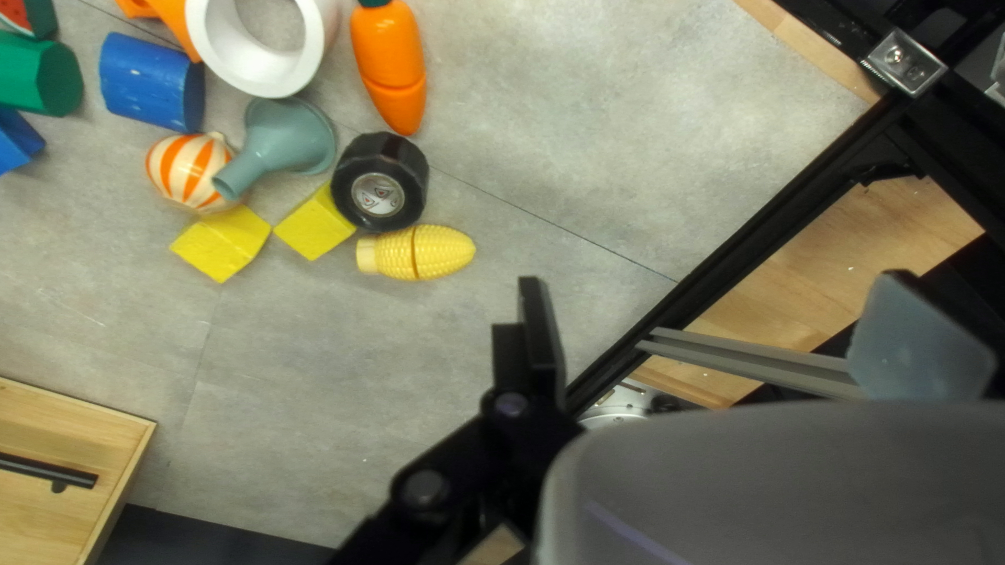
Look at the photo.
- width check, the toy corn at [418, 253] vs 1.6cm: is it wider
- Yes
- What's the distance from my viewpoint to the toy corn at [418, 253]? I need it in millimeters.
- ~362mm
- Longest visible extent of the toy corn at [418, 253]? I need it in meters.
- ~0.08m
